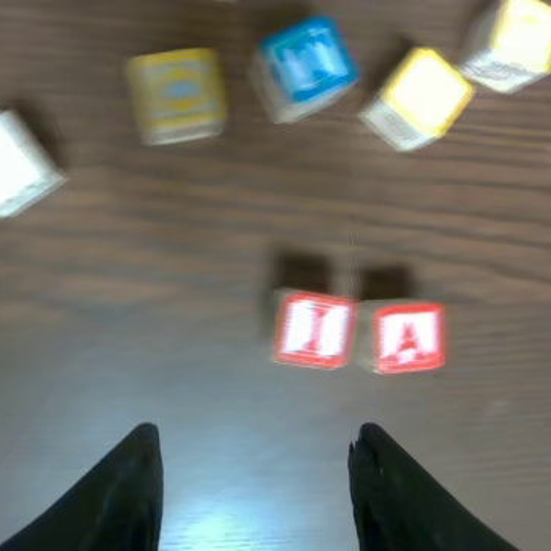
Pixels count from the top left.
Q1. The gripper is over the cube located at <516, 35> and must go to the block located at <410, 114>. Which way across the image should it move, left or right? Return JSON.
A1. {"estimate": "left"}

Q2. Which side border of the image, left or right, has more space between it and the block located at <410, 114>? Return JSON.
A2. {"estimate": "left"}

Q3. Would someone who claims the cube located at <516, 35> lies left of the image centre be mistaken? Return JSON.
A3. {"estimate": "yes"}

